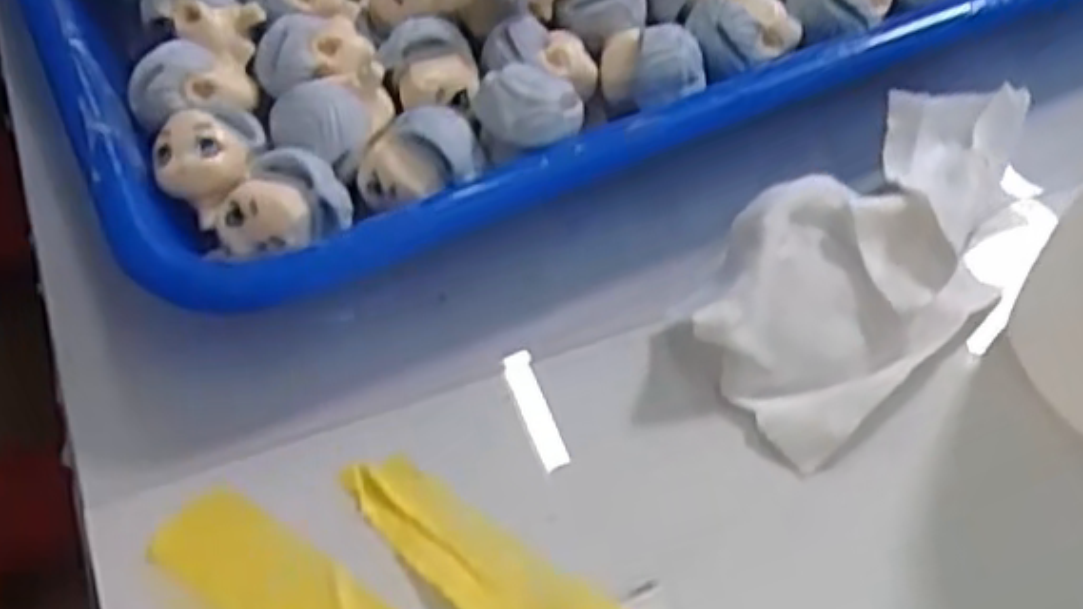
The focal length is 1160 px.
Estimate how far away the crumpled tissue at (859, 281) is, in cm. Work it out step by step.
Endpoints: (719, 393), (1028, 95)
Real size ≈ 9.8 cm
Size in the image = √((1028 - 719)² + (393 - 95)²) = 429 px
Depth = focal length × real size / size in the image = 1160 × 9.8 / 429 = 26.5 cm
